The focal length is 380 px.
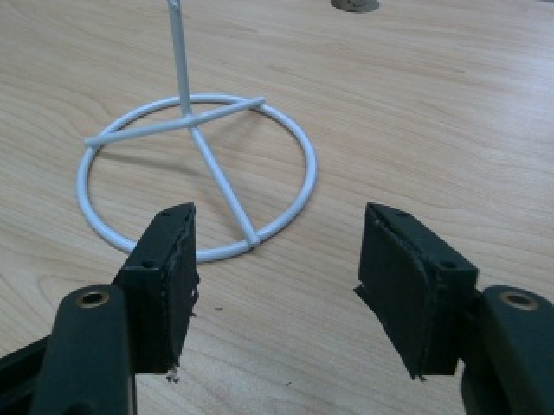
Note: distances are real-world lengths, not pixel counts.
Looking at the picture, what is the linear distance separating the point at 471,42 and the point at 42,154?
1.147ft

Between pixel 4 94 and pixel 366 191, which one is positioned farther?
pixel 4 94

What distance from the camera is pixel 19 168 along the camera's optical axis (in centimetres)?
21.0

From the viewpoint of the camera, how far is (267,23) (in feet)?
1.146

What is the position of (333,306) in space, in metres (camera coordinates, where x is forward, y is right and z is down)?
(0.164, 0.024, 0.043)

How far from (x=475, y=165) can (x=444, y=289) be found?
0.184m

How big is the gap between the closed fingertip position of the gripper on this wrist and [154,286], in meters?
0.049

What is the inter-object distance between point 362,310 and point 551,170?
0.154 meters

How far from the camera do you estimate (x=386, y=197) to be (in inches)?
8.21

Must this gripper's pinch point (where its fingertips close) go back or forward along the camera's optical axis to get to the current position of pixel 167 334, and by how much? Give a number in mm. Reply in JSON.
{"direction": "back", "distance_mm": 40}

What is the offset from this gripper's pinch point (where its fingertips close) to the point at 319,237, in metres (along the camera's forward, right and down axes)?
(0.076, 0.021, 0.009)

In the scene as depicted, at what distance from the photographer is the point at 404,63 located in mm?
308

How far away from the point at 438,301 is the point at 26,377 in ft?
0.245

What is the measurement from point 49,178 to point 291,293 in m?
0.152

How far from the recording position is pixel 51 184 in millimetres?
203

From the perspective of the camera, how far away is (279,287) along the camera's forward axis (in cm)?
16.9

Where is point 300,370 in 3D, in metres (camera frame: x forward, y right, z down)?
(0.146, 0.009, 0.063)

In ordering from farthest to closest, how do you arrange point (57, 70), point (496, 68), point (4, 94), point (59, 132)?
point (496, 68)
point (57, 70)
point (4, 94)
point (59, 132)

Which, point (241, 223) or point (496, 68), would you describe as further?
point (496, 68)

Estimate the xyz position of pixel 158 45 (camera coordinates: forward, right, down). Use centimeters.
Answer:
(31.5, -10.2, -13.9)

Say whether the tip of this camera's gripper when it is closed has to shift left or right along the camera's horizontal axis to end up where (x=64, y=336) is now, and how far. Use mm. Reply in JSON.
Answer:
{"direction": "left", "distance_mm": 33}

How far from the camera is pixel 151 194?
0.202 metres

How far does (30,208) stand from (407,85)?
0.263m

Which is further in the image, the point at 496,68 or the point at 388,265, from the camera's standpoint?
the point at 496,68

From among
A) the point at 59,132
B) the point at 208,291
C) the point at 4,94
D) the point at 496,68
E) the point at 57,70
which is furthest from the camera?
the point at 496,68

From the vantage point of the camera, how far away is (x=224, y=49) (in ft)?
1.028

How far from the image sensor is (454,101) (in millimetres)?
275
